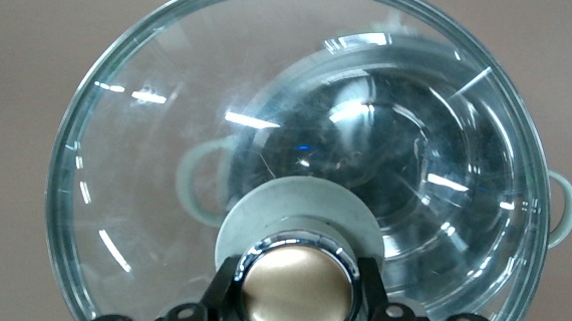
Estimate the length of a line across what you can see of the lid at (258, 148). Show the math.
True size ≈ 22.5 cm
Edges: (56, 144), (542, 154)
Apparent size = √((542 − 56)² + (154 − 144)²) = 486 px
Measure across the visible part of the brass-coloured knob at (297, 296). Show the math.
True size ≈ 3.8 cm
Edges: (242, 296), (351, 296)
Apparent size = 351 − 242 = 109 px
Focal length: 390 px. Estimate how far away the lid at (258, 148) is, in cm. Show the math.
Depth = focal length × true size ÷ apparent size = 390 × 22.5 ÷ 486 = 18.1 cm
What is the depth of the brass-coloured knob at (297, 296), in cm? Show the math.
Depth = focal length × true size ÷ apparent size = 390 × 3.8 ÷ 109 = 13.6 cm
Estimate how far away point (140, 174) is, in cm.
20.0
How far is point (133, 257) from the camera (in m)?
0.200
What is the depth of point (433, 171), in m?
0.198
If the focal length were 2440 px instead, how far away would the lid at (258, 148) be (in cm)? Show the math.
Depth = focal length × true size ÷ apparent size = 2440 × 22.5 ÷ 486 = 113.0 cm
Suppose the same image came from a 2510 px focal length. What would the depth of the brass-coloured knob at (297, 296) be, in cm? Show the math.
Depth = focal length × true size ÷ apparent size = 2510 × 3.8 ÷ 109 = 87.5 cm
